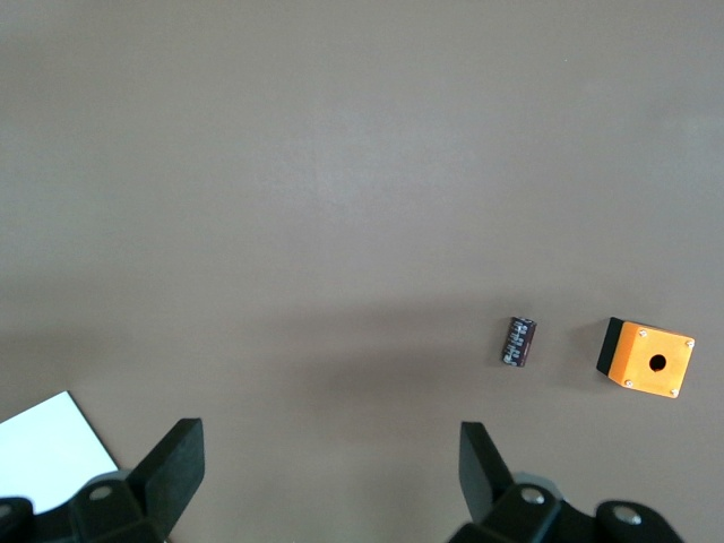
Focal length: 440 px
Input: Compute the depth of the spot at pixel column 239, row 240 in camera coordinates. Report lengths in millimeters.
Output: 588 mm
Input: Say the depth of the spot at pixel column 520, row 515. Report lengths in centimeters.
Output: 9.8 cm
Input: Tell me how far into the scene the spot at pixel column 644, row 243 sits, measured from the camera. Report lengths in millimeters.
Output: 576 mm
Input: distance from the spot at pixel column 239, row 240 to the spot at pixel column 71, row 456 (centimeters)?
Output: 36.1 cm
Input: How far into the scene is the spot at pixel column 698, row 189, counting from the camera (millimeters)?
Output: 566 mm
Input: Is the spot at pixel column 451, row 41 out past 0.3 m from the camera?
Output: Yes
